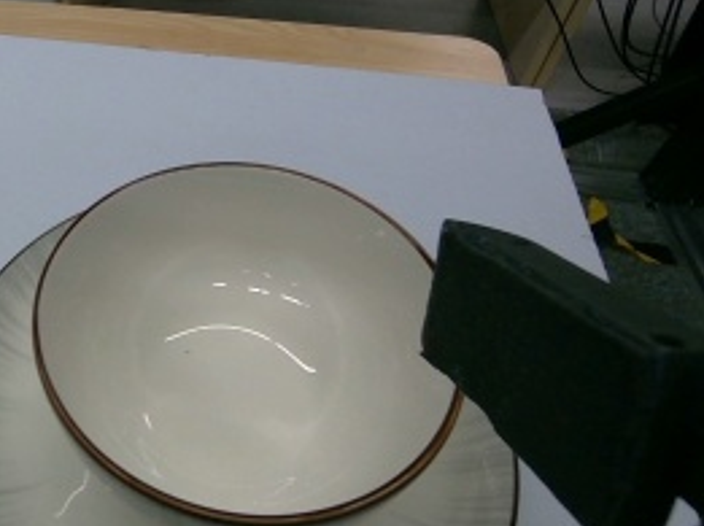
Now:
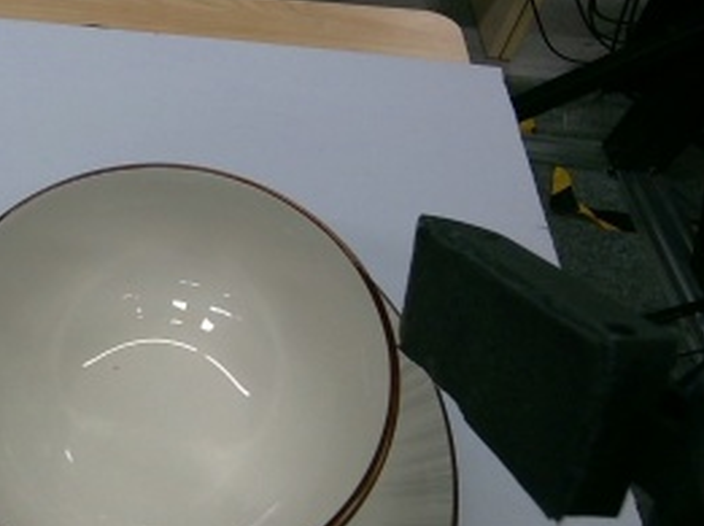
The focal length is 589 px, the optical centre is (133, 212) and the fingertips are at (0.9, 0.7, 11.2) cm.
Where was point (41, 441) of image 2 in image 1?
[123, 408]
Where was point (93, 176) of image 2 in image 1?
[173, 172]
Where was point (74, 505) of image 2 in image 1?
[155, 468]
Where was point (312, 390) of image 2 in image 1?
[379, 369]
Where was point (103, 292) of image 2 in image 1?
[176, 282]
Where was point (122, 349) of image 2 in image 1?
[193, 334]
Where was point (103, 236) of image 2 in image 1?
[181, 227]
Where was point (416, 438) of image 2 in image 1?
[474, 420]
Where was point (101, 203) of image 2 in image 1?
[176, 200]
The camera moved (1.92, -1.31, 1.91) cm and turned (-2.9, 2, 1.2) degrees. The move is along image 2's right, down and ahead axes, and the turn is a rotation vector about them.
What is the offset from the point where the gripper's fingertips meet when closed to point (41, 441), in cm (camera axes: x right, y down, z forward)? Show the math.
In image 1: (123, 408)
Lens distortion: small
Without the rotation = (123, 408) rotated by (2.9, -2, -1.2) degrees = (106, 376)
Disparity in x = 106 − 41 = 65 px
Pixels from centre = 106 − 133 = -27 px
Depth = (focal length × move right − pixels from centre × move ahead) ÷ disparity = (589 × 1.92 − (-27) × 1.91) ÷ 65 = (1130.88 − (-51.57)) ÷ 65 = 1182.45 ÷ 65 = 18.2 cm
Right of the camera = (x − centre x) × depth ÷ focal length = (41 − 133) × 18.2 ÷ 589 = -2.8 cm
Down from the camera = (y − centre y) × depth ÷ focal length = (441 − 212) × 18.2 ÷ 589 = 7.1 cm
Offset = (right, down, depth) − fingertips = (-2.8, 7.1, 18.2) − (0.9, 0.7, 11.2) = (-3.7, 6.4, 7.0) cm
Between the fingers? no
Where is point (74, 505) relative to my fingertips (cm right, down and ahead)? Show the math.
In image 1: (155, 468)
Lens distortion: small
Without the rotation = (155, 468) rotated by (2.9, -2, -1.2) degrees = (139, 433)
Disparity in y = 433 − 505 = -72 px
Pixels from centre = 433 − 212 = 221 px
Depth = (focal length × move down − pixels from centre × move ahead) ÷ disparity = (589 × (-1.31) − 221 × 1.91) ÷ (-72) = (-771.59 − 422.11) ÷ (-72) = -1193.7 ÷ (-72) = 16.6 cm
Right of the camera = (x − centre x) × depth ÷ focal length = (74 − 133) × 16.6 ÷ 589 = -1.7 cm
Down from the camera = (y − centre y) × depth ÷ focal length = (505 − 212) × 16.6 ÷ 589 = 8.3 cm
Offset = (right, down, depth) − fingertips = (-1.7, 8.3, 16.6) − (0.9, 0.7, 11.2) = (-2.6, 7.6, 5.4) cm
Between the fingers? no
